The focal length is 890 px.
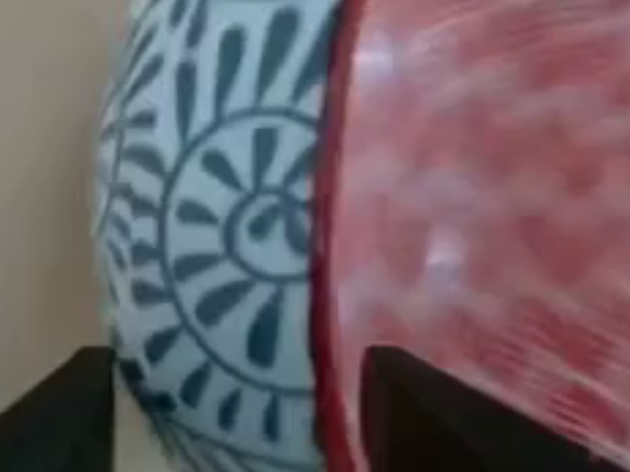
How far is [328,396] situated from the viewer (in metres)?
0.095

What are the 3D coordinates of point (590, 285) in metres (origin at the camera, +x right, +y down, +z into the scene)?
(0.049, 0.009, 0.172)

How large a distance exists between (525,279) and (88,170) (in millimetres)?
81

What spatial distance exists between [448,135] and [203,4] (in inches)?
2.79

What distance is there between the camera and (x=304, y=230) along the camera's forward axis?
94 mm

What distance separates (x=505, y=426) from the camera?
8.6 cm

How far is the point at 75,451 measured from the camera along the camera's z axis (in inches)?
2.92

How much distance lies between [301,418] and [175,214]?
27mm

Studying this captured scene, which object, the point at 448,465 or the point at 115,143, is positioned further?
the point at 115,143

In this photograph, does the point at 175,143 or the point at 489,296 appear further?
the point at 489,296

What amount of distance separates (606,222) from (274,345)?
0.098m

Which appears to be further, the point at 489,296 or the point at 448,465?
the point at 489,296

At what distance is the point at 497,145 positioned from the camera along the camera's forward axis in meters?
0.168

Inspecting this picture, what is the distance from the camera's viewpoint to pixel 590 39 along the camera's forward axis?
168 millimetres

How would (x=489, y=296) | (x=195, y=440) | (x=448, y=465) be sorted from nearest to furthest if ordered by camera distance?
(x=448, y=465) → (x=195, y=440) → (x=489, y=296)

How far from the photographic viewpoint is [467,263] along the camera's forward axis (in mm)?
166

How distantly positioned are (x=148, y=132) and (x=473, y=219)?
80 mm

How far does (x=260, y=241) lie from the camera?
0.096 metres

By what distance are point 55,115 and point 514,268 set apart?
8.7 centimetres

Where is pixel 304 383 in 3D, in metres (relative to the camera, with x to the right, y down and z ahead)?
(-0.002, 0.016, 0.095)

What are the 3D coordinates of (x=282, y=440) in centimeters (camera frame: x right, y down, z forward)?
(-0.4, 2.2, 9.7)

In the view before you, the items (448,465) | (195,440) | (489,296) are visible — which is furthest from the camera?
(489,296)

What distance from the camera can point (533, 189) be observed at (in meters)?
0.171
